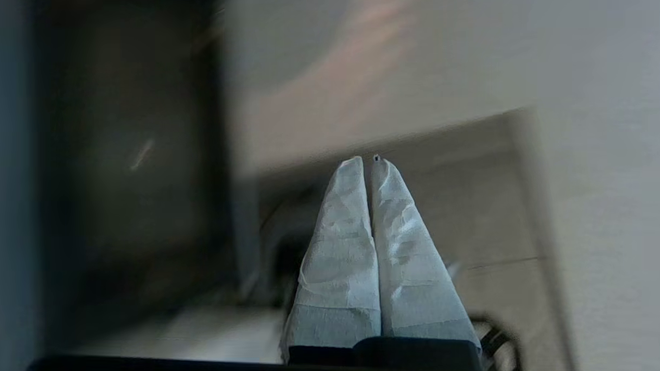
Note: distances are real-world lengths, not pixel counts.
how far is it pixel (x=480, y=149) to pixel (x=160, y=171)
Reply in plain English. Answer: distance from pixel (x=480, y=149) to pixel (x=160, y=171) is roughly 42.8 cm
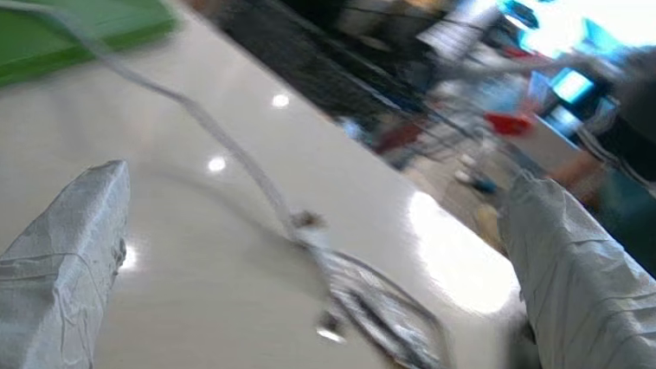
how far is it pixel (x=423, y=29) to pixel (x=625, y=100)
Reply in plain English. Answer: distance from pixel (x=423, y=29) to pixel (x=625, y=100) is roughly 82.3 cm
